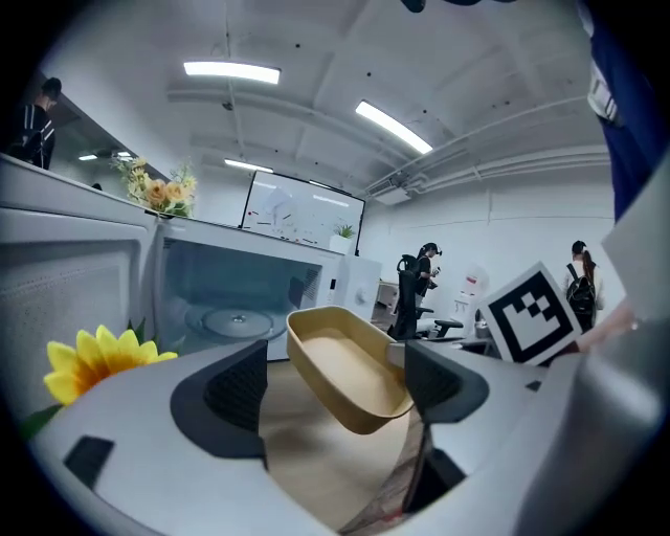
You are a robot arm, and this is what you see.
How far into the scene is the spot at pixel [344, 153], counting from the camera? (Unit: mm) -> around 3202 mm
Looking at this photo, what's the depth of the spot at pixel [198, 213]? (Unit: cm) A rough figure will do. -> around 346 cm
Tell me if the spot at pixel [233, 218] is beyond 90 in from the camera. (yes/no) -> yes
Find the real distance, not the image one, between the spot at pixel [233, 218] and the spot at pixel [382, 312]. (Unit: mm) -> around 4558 mm
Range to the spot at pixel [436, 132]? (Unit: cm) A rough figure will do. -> around 198 cm
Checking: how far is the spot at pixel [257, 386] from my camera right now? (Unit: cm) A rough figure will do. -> around 6 cm
